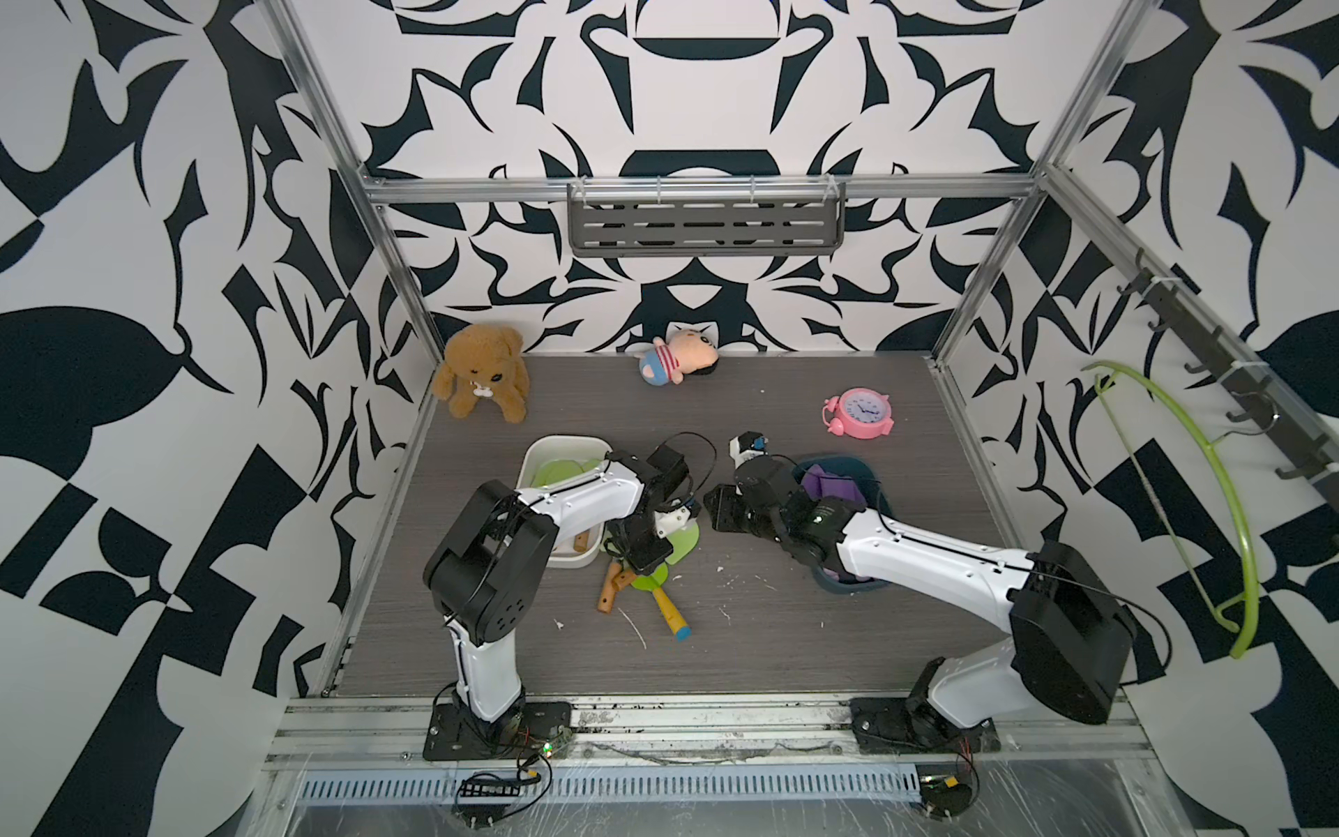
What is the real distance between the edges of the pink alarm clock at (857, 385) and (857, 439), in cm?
11.1
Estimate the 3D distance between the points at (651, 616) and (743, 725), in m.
0.207
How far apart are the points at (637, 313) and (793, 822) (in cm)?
93.4
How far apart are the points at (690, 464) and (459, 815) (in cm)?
55.1
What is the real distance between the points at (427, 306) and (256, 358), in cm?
46.1
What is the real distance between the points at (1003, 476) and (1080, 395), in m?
0.271
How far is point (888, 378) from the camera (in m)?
1.216
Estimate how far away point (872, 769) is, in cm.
72.8
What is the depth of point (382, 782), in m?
0.719
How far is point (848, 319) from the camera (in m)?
1.206
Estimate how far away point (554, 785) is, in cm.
71.9
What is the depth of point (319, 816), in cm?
69.5
